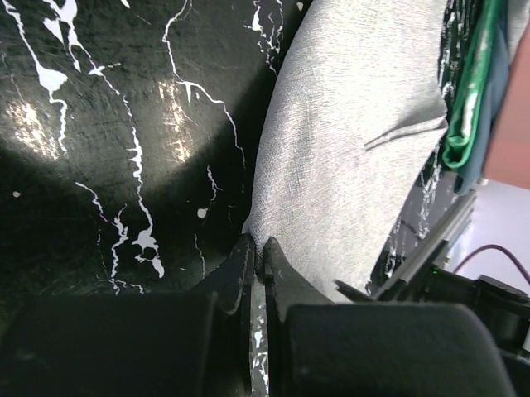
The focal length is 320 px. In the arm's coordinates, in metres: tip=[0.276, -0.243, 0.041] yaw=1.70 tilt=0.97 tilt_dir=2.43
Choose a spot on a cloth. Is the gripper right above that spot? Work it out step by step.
Cloth: at (469, 173)
Where the gripper would land: (216, 225)
Offset right in the picture ≈ 0.406 m
Offset up in the picture ≈ -0.023 m (measured in the arm's xy plane; from this camera angle, the point appears above the landing spot)
Picture right, in the arm's axes = (cos(yaw), sin(yaw)) = (cos(1.70), sin(1.70)) = (-0.129, 0.992)
Picture up, in the arm's axes = (-sin(yaw), cos(yaw)) = (-0.992, -0.129)
Move = offset right · picture right + offset up · picture up = 0.406 · (-0.129, 0.992) + (-0.023) · (-0.992, -0.129) = (-0.030, 0.406) m
Goal = tip + move = (0.276, -0.243) + (-0.030, 0.406) = (0.246, 0.163) m
Distance to move = √((-0.030)² + 0.406²) = 0.407 m
Lined up (within 0.02 m)? 0.407 ≥ 0.02, so no
